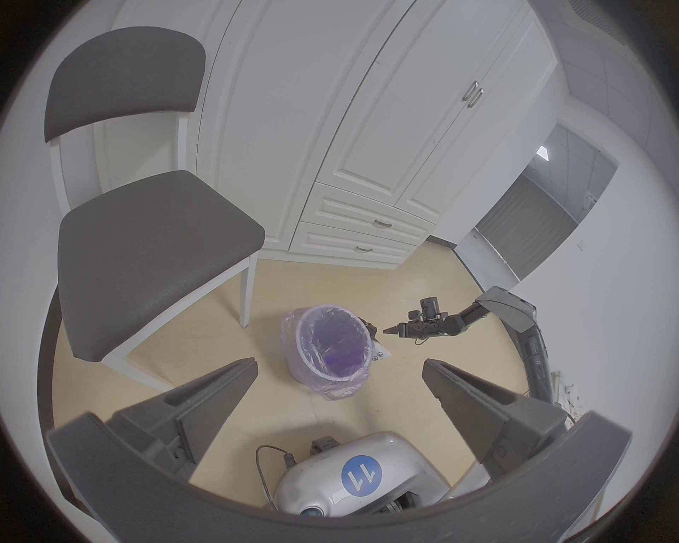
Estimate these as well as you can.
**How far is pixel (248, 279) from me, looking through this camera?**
427 mm

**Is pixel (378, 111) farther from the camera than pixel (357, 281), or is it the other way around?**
pixel (357, 281)

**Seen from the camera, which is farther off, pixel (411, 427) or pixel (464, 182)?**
pixel (464, 182)

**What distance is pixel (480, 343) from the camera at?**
1222 mm

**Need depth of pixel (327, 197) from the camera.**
685 mm

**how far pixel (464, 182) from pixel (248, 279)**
1080 mm

